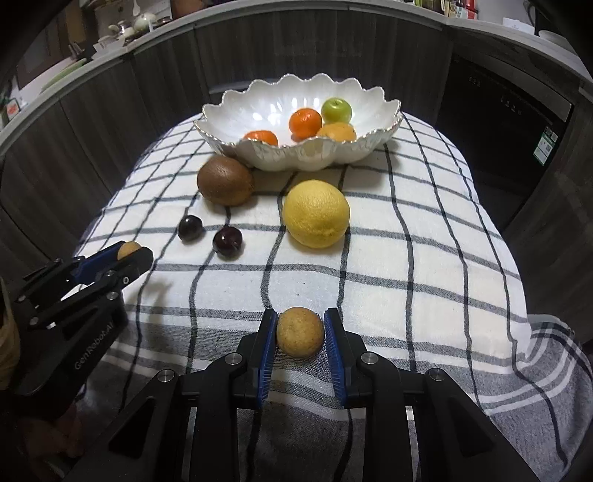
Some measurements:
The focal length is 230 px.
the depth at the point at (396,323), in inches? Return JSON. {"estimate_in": 6.4}
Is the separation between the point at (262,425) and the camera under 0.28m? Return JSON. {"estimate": true}
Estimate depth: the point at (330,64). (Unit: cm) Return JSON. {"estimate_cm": 63.8}
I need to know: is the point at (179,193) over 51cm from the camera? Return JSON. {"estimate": false}
